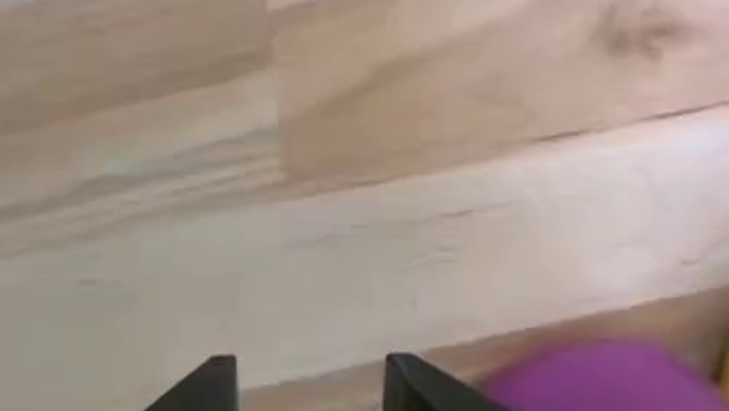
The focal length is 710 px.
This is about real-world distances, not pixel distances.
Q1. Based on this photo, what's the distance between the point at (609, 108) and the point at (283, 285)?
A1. approx 7.2 centimeters

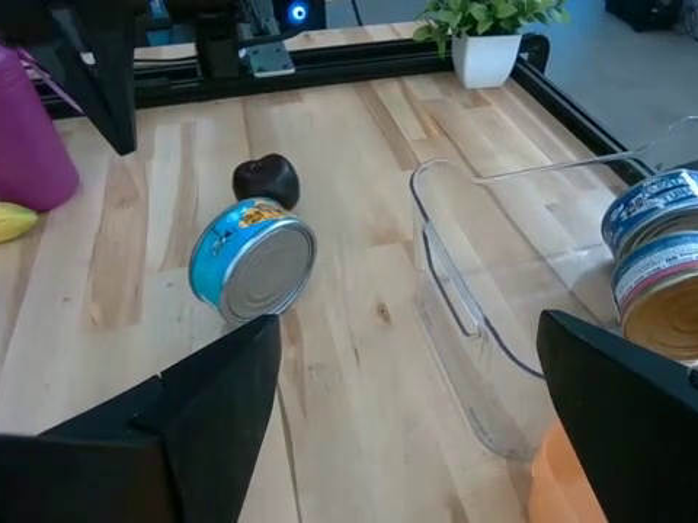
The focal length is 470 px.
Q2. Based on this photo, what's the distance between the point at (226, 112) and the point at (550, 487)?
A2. approx 50.8 centimeters

